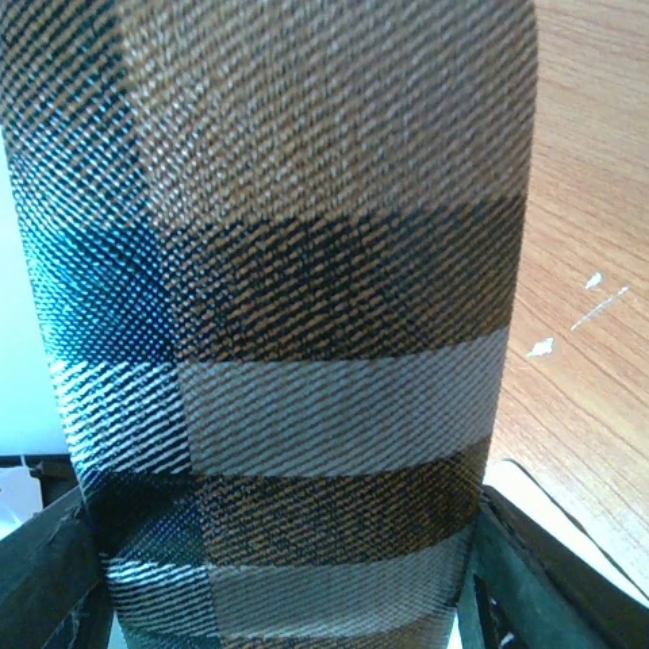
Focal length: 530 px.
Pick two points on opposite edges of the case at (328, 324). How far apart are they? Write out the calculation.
Actual size ≈ 5.9 cm
Edges: (41, 324), (509, 324)
Size in the image = 509 - 41 = 468 px
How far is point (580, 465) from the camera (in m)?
0.232
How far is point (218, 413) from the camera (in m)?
0.065
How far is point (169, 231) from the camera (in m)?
0.058
